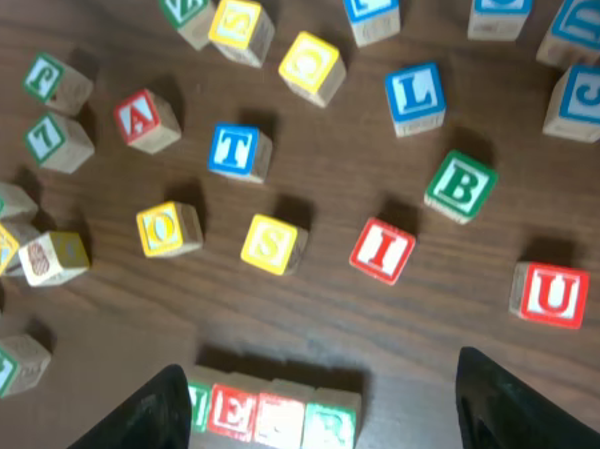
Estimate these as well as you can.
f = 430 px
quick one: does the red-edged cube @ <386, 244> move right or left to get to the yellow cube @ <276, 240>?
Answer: left
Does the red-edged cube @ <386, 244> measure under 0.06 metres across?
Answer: yes
